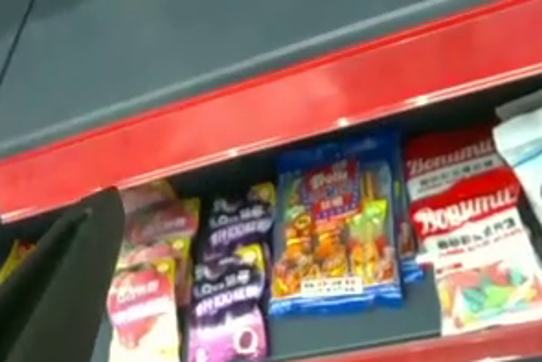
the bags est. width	15.1 centimeters
